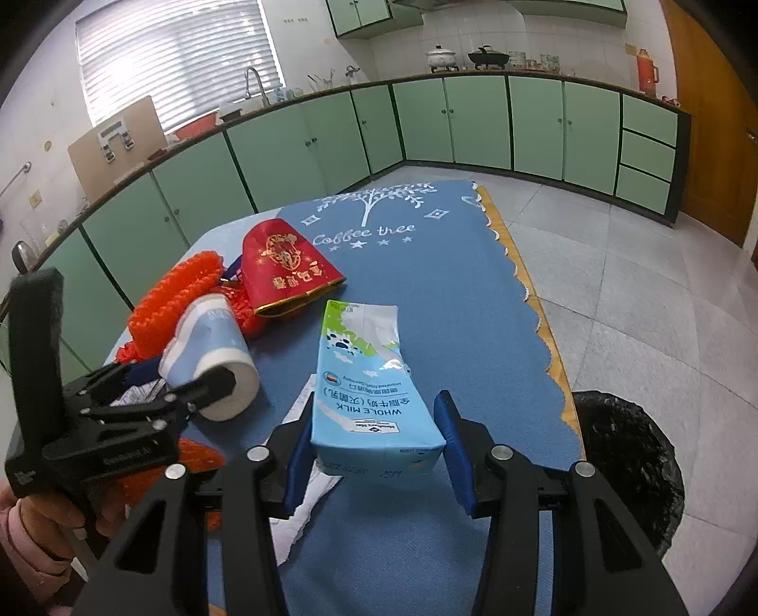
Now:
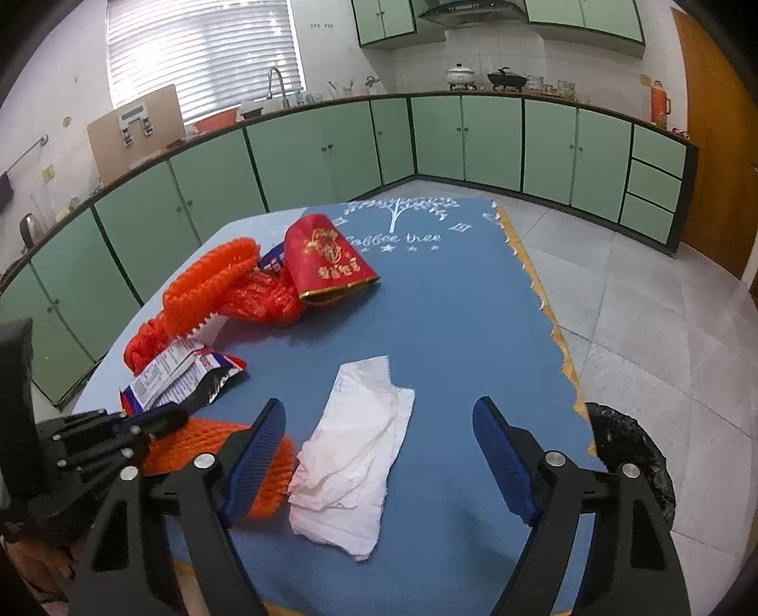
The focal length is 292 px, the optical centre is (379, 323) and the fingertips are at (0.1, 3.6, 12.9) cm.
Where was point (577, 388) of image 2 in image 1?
[565, 393]
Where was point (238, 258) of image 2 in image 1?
[200, 274]
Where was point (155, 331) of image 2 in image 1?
[129, 355]
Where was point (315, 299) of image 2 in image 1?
[272, 312]
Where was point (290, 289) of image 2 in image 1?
[249, 302]
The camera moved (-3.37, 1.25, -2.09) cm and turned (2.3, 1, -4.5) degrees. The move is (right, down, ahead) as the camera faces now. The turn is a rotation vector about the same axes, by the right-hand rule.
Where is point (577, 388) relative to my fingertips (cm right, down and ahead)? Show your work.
Match in image 1: (565, 393)
Lens distortion: large, but it mostly cancels out here
Corrected for the turn = (565, 393) rotated by (-2.3, -1, 4.5) degrees = (553, 419)
Disparity in y = 419 - 388 = 31 px
Pixels from centre = 419 - 323 = 96 px
Depth = (focal length · move down - pixels from centre · move ahead) / disparity = (292 · 1.25 - 96 · (-2.09)) / 31 = (365 - (-200.64)) / 31 = 565.64 / 31 = 18.2 cm
Right of the camera ≈ 15.2 cm
Down from the camera ≈ 5.0 cm
Offset = (right, down, depth) - fingertips = (15.2, 5.0, 18.2) - (0.1, 3.6, 12.9) = (15.1, 1.4, 5.3) cm
If I closed now, would that point be between the fingertips? no
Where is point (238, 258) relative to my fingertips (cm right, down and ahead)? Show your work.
Match in image 1: (200, 274)
Lens distortion: too large to triangulate
Estimated depth ≈ 26.2 cm
Right of the camera ≈ -14.1 cm
Down from the camera ≈ -6.4 cm
Offset = (right, down, depth) - fingertips = (-14.1, -6.4, 26.2) - (0.1, 3.6, 12.9) = (-14.2, -10.0, 13.3) cm
If I closed now, would that point be between the fingertips? no
